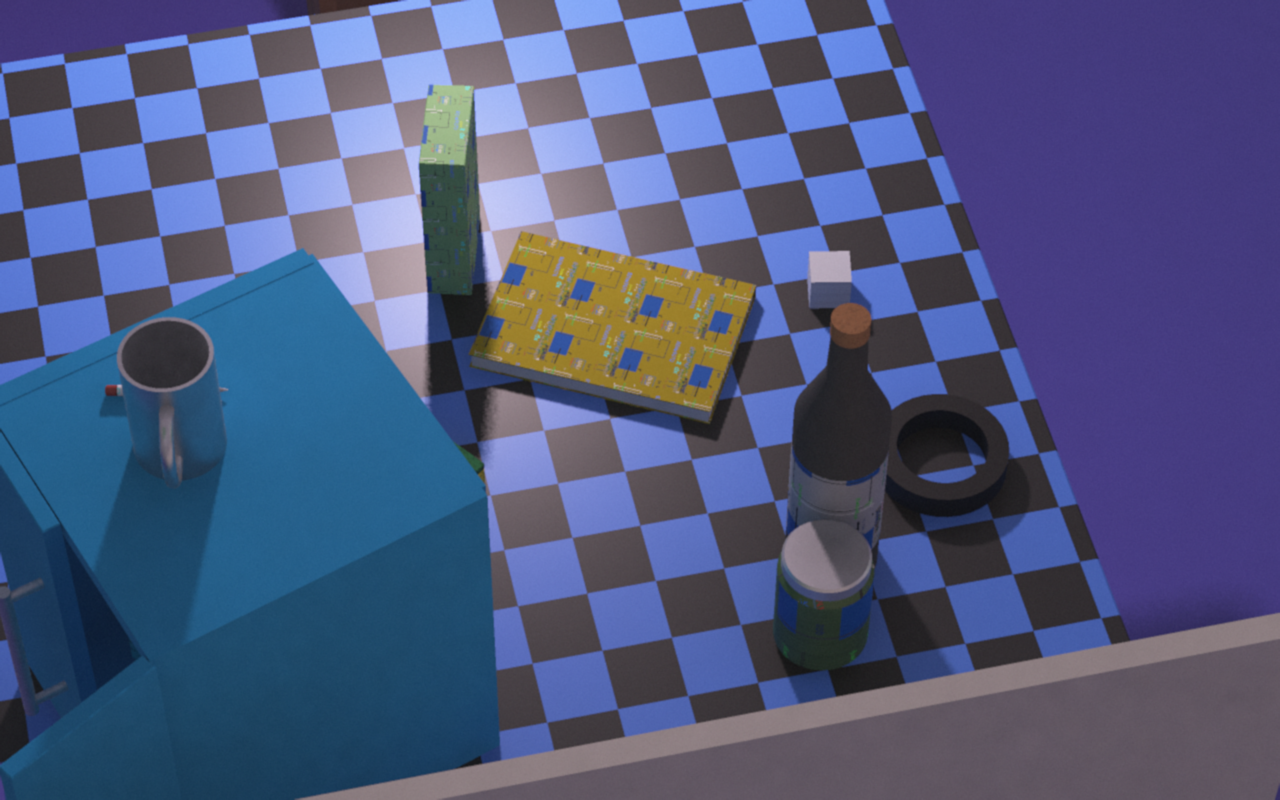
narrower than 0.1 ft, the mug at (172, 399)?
no
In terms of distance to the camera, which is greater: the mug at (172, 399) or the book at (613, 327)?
the book
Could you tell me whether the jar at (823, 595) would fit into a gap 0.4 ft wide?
yes
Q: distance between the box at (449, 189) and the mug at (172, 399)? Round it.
~2 ft
